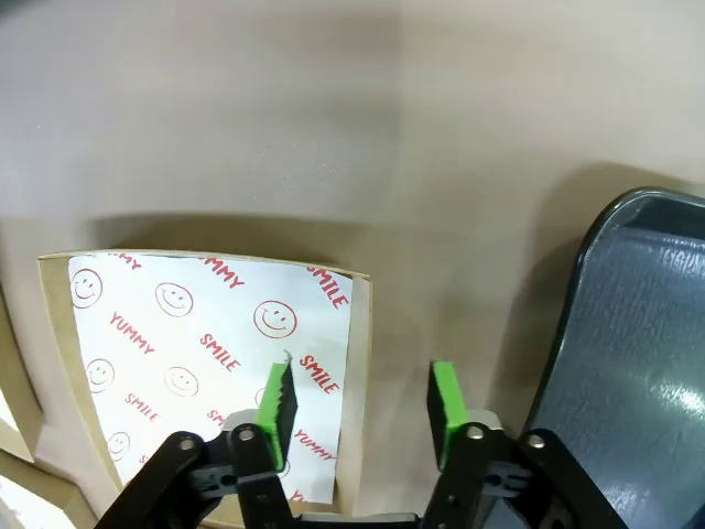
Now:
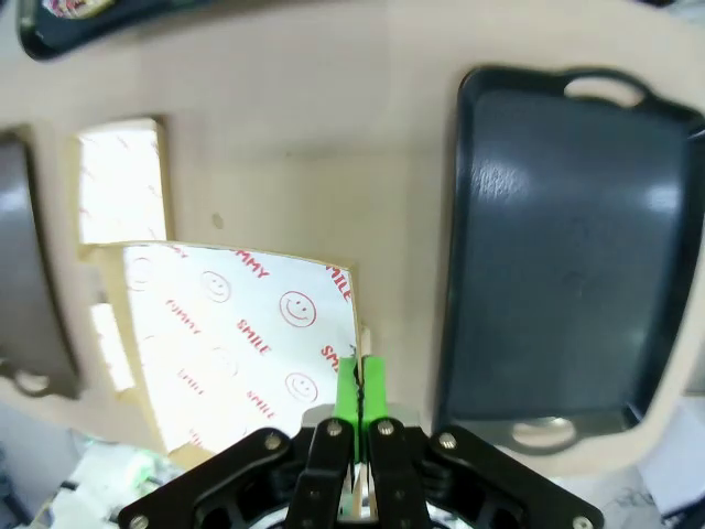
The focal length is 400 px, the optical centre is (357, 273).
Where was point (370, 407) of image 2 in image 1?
on the gripper
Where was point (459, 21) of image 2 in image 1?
[584, 57]
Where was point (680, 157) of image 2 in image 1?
out of view
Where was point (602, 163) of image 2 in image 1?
out of view
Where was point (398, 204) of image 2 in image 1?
[403, 430]
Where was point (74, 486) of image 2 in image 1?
out of view
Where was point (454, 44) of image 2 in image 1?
[568, 111]
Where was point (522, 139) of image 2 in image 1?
[649, 320]
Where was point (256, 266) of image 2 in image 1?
moved
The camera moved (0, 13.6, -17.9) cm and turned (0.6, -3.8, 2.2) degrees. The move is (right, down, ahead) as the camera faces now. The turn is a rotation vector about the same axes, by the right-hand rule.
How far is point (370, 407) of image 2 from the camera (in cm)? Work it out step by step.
Same point in image 1: it moves with the camera, so can't triangulate
Estimated depth ~ 11.0 cm
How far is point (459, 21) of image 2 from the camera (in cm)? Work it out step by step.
Same point in image 1: (584, 57)
Lens distortion: too large to triangulate
Estimated depth ~ 28.9 cm
